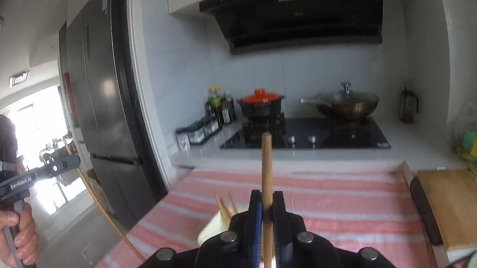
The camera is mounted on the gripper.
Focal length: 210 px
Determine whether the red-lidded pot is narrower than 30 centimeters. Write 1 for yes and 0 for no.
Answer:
1
